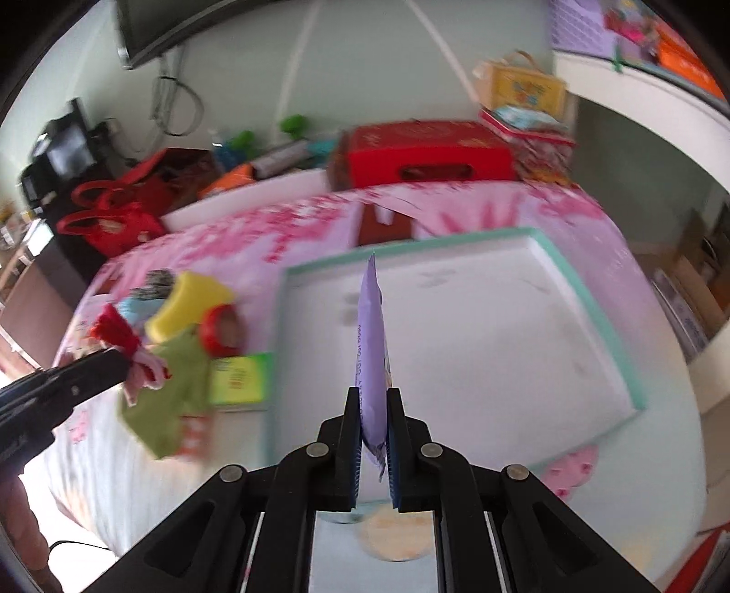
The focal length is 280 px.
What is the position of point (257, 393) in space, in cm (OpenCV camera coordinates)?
(-9.2, 5.8, 21.1)

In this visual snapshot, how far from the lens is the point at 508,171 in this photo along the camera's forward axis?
458 mm

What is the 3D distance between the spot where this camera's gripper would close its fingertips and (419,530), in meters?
0.111

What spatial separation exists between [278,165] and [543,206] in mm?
487

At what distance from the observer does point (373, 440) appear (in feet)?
0.294

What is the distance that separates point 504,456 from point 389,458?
136mm

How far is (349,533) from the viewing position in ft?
0.506

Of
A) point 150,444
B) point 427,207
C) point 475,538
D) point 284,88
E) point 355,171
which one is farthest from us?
point 284,88

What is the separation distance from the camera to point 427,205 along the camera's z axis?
1.220 feet

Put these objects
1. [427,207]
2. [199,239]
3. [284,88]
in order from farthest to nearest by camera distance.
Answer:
[284,88], [199,239], [427,207]

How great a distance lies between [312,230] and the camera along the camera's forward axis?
1.243ft

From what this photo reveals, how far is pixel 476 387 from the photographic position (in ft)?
0.673

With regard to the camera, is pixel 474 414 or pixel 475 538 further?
pixel 474 414

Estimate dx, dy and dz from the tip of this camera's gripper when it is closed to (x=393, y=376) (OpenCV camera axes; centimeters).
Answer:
(1.8, 0.8, 9.5)

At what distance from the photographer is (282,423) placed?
0.207 meters

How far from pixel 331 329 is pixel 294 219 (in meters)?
0.235

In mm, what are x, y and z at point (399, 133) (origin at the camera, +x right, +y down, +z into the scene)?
(66, -416, 516)

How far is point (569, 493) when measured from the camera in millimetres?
137

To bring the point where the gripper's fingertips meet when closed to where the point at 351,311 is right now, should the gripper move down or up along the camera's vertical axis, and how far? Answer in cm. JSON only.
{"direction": "up", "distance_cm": 4.7}

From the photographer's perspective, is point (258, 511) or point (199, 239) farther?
point (199, 239)

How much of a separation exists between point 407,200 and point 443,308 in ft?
0.708

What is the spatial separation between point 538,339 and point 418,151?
1.365 feet

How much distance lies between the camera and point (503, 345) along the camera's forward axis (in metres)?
0.222

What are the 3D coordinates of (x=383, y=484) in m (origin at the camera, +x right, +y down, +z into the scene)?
(0.010, 0.114, 0.173)

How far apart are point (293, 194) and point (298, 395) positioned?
391 millimetres

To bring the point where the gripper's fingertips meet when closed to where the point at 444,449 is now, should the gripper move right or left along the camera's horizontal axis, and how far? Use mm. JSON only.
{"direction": "right", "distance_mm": 21}

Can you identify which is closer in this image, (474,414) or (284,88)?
(474,414)
